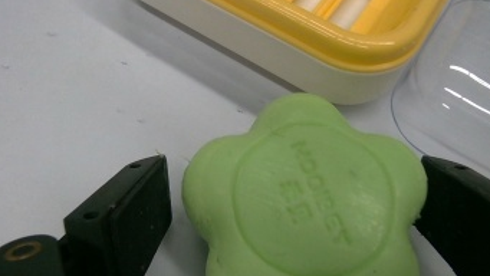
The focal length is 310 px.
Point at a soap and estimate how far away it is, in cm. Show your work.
Position in the image: (305, 219)
Endpoints: (187, 213), (418, 213)
Size in the image = 418 - 187 = 231 px
True size ≈ 5.8 cm
Distance = focal length * true size / size in the image = 310 * 5.8 / 231 = 7.8 cm
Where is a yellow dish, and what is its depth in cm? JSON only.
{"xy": [305, 32], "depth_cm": 9.4}
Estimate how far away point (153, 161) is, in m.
0.084
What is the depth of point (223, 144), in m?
0.080
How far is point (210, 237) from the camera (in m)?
0.074
